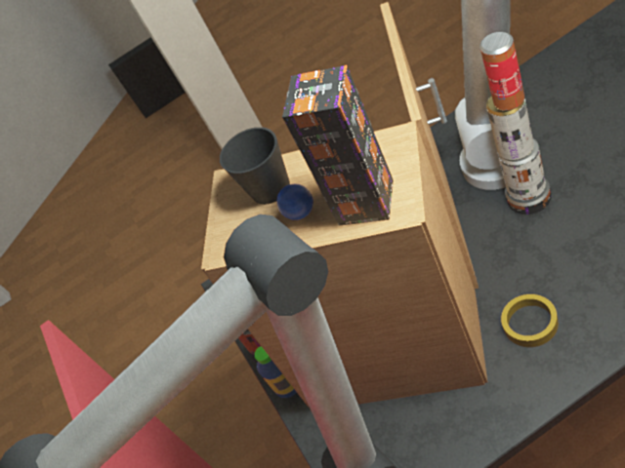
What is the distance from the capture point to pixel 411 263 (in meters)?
1.097

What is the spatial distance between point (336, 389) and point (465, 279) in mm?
417

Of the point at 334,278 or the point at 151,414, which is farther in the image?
the point at 334,278

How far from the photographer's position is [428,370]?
1.323 metres

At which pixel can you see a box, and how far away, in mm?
(339, 145), 953 mm

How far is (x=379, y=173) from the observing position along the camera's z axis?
1031 mm

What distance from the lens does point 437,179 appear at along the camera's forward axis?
1253mm

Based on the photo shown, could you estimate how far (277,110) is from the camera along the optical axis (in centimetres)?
337.9

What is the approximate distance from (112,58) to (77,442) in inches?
122.74

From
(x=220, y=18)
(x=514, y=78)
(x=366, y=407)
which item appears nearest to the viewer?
(x=514, y=78)

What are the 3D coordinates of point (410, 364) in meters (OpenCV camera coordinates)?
(0.162, 0.215, 1.307)

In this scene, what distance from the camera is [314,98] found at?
0.927m

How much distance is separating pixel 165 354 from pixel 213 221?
1.037 feet

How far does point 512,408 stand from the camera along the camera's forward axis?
1.315 metres

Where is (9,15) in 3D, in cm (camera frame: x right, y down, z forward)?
(-125.0, -90.4, 326.8)

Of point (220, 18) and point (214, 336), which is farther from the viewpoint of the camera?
point (220, 18)

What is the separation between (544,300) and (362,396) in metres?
0.360

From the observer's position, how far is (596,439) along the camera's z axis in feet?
6.801
